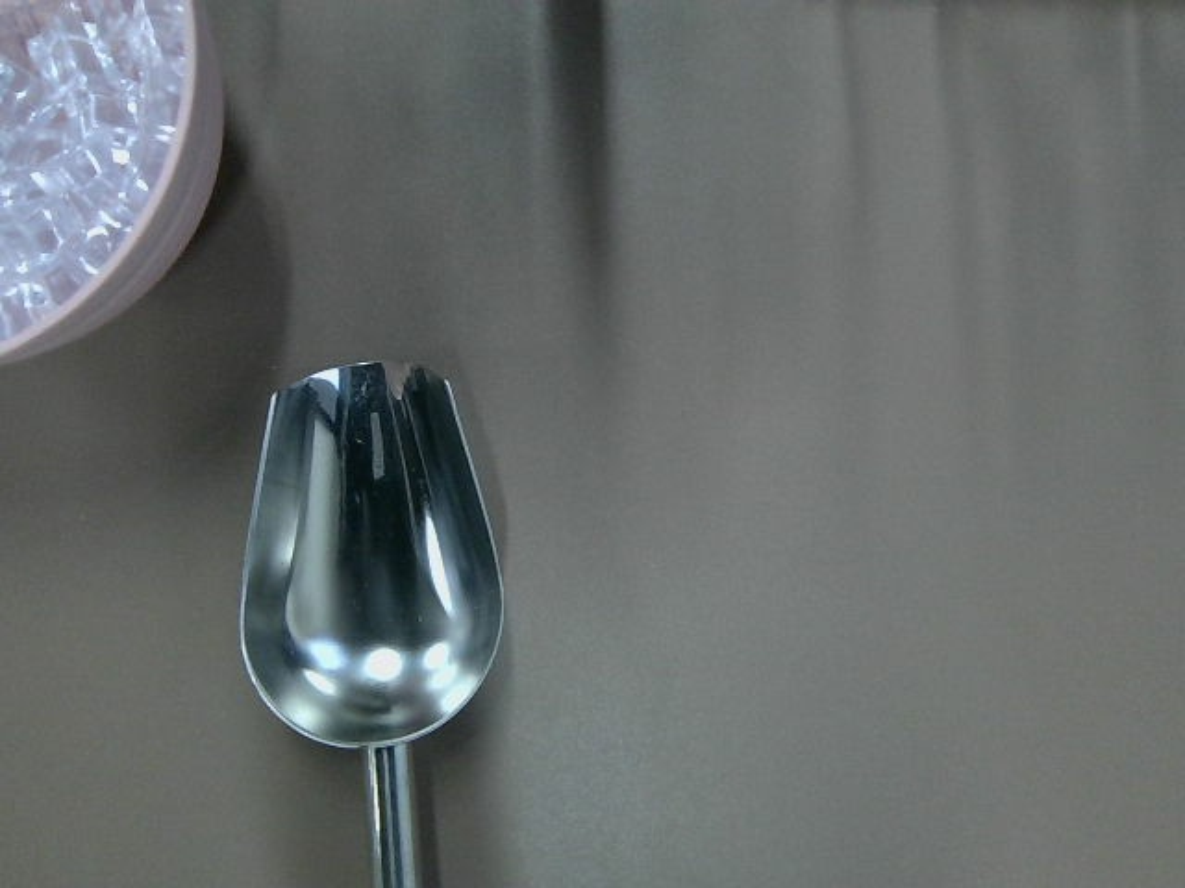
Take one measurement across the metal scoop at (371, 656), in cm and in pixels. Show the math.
Physical size ≈ 18.1 cm
Edges: (371, 363), (371, 831)
Size in pixels = 831 − 363 = 468 px
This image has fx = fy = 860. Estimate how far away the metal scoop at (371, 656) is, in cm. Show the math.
Distance = focal length × physical size / size in pixels = 860 × 18.1 / 468 = 33.3 cm
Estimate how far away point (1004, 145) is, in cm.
36.7
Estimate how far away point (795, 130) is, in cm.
36.5
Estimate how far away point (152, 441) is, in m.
0.358
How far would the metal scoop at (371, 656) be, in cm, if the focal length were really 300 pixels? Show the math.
Distance = focal length × physical size / size in pixels = 300 × 18.1 / 468 = 11.6 cm
